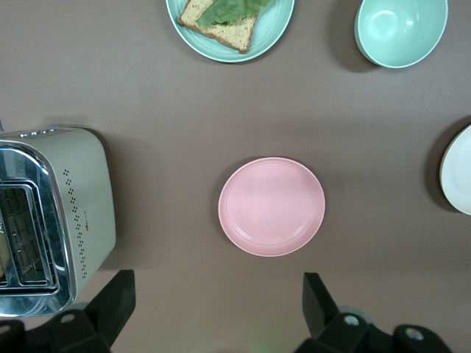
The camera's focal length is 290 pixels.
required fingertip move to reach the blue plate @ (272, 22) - right: 66 mm, up: 288 mm and forward: 317 mm
